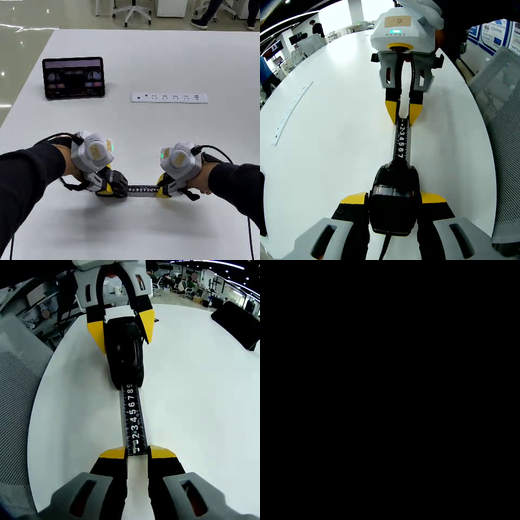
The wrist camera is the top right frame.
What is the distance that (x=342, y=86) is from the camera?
0.320m

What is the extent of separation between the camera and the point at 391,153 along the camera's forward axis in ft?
0.623

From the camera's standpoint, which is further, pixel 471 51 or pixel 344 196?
pixel 471 51

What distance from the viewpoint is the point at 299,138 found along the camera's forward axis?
9.13 inches

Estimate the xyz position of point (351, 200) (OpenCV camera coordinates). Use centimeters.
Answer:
(-3.3, 5.8, 8.0)

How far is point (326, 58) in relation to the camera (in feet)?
1.891

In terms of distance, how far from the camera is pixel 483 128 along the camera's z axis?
0.198 m

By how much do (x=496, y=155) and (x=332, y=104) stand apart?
431mm

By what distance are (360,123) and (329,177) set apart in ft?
0.400

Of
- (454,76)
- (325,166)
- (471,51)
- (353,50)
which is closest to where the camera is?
(325,166)

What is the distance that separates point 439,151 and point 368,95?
8.22 inches

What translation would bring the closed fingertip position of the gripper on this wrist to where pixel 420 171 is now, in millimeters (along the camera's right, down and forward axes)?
(35, 0, 58)

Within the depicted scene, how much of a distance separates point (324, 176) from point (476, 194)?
0.275 meters

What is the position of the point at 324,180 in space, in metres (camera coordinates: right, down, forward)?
(-0.123, 0.090, 0.173)

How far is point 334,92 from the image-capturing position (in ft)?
1.021

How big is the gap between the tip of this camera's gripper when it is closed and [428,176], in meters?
0.071

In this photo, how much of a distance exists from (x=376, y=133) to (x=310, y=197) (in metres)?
0.188

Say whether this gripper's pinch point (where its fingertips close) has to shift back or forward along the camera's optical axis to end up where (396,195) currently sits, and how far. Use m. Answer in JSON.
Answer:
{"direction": "back", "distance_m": 0.034}

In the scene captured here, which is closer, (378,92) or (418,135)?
(418,135)

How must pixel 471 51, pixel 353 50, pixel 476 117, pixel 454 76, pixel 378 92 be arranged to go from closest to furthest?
pixel 476 117
pixel 378 92
pixel 454 76
pixel 353 50
pixel 471 51

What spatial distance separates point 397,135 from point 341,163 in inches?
4.46

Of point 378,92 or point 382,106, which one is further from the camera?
point 378,92

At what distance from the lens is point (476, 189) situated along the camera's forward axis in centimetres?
13.7

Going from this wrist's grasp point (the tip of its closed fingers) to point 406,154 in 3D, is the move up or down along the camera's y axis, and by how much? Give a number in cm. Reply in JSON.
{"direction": "up", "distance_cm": 2.7}

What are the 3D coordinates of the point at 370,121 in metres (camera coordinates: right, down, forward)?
(-0.040, -0.018, 0.233)

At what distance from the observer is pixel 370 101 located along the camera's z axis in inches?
10.42

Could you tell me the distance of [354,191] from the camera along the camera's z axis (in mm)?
160
